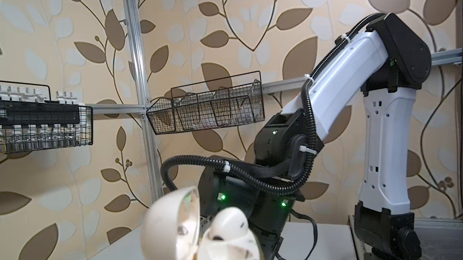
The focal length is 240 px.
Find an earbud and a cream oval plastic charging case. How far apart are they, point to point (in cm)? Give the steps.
Earbud: pixel (230, 223), depth ≈ 7.8 cm
Cream oval plastic charging case: pixel (170, 232), depth ≈ 7.0 cm
Difference across the image ≈ 1.8 cm
Depth difference = 7.8 - 7.0 = 0.8 cm
Straight-line distance = sqrt(difference across the image^2 + depth difference^2) = sqrt(1.8^2 + 0.8^2) = 2.0 cm
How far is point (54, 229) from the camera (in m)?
0.63
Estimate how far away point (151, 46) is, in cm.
94.5
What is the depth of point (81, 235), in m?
0.69
